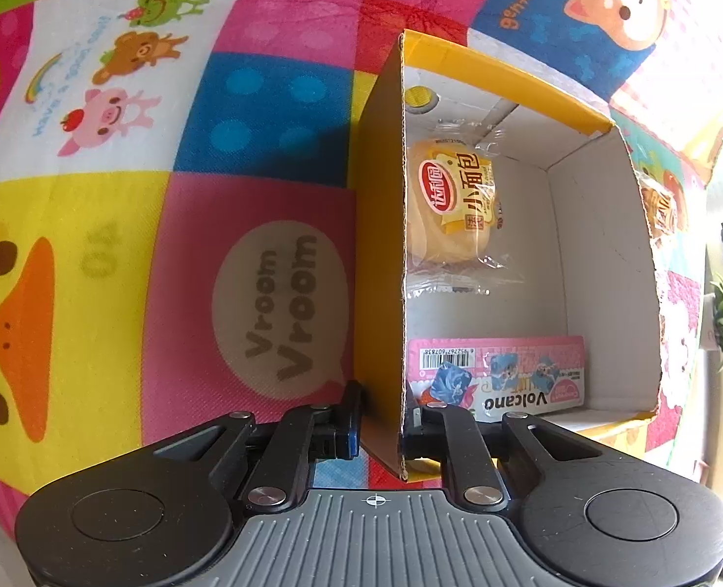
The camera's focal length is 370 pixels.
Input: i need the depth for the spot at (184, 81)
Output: About 18.0 centimeters
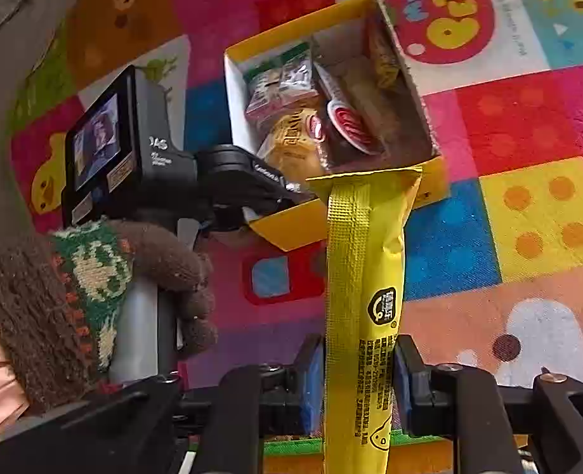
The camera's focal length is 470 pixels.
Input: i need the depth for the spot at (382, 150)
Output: About 38.9 centimeters
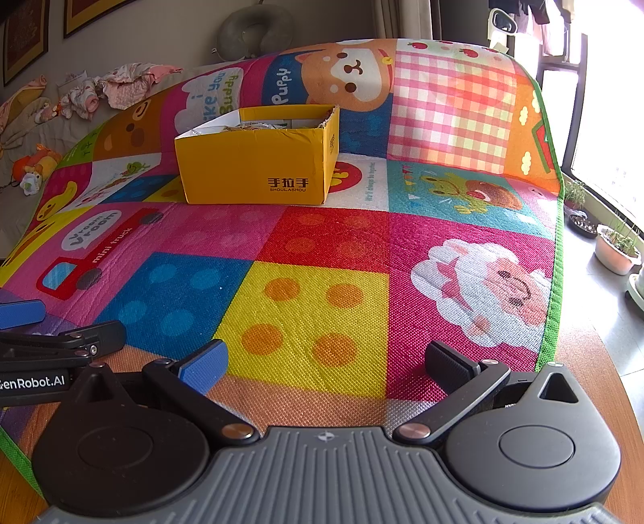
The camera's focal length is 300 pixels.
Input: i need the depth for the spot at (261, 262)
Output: About 21.6 centimeters
